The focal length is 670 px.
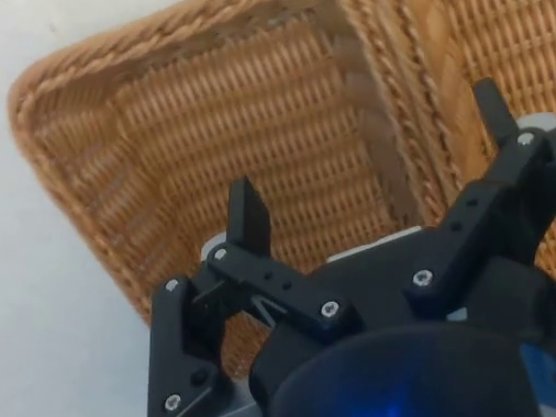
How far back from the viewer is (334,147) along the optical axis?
15.76 inches

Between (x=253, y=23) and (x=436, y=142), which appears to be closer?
(x=436, y=142)

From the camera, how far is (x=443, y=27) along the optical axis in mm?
339

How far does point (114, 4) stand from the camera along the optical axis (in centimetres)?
37.1

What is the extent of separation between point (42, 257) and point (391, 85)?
284 mm

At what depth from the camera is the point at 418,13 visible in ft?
1.02

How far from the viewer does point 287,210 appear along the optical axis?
427 mm

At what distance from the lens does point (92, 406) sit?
0.56 metres

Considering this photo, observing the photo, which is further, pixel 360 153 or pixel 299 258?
pixel 299 258

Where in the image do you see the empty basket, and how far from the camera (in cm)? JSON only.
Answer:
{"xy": [225, 171], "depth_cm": 41.4}

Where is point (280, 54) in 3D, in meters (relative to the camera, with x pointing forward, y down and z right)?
(0.371, -0.085, 0.002)

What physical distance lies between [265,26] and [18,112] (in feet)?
0.44

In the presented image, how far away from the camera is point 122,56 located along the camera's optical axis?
12.72 inches

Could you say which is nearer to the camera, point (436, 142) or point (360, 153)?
point (436, 142)

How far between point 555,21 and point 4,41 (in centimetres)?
29.9

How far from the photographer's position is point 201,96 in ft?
1.27

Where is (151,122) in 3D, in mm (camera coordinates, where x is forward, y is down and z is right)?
(397, -51, -75)

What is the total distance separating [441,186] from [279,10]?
4.81 inches
